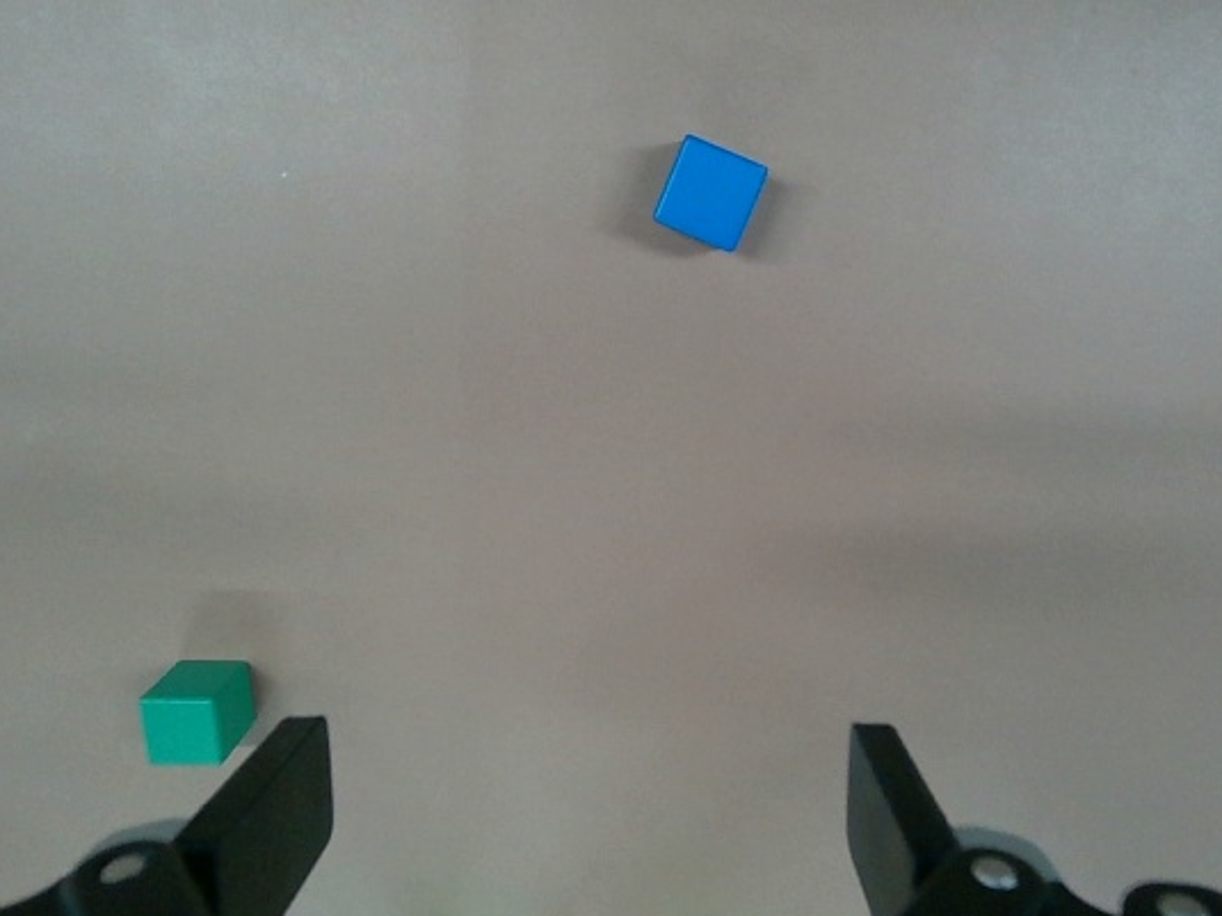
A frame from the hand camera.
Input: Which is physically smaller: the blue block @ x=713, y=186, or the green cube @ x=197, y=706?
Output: blue block
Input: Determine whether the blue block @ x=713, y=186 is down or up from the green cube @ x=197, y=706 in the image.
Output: up
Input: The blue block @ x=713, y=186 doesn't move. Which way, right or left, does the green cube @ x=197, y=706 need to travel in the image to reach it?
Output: right
